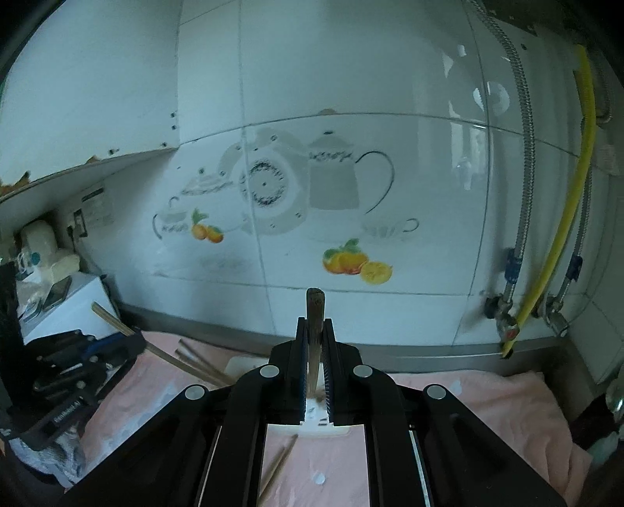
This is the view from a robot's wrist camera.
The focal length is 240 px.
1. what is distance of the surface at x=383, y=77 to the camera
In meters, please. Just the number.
0.217
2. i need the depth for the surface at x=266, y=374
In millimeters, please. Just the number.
76
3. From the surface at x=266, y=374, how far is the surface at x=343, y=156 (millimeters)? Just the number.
270
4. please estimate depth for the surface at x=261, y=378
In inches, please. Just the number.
2.9
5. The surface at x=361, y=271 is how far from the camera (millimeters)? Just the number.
340
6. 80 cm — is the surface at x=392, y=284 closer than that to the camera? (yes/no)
Yes.
